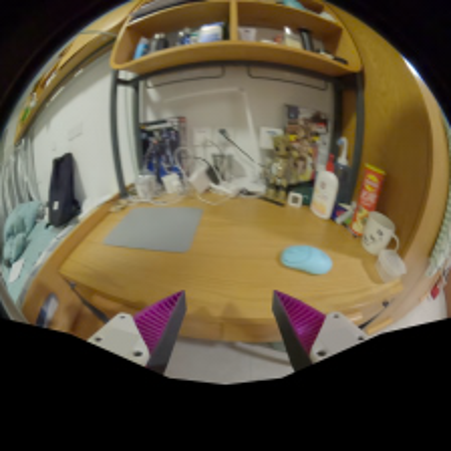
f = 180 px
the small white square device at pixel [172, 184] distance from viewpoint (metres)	0.657
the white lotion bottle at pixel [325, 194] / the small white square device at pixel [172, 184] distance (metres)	0.549
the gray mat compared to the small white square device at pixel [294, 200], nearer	gray mat
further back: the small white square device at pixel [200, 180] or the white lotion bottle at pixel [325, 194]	small white square device
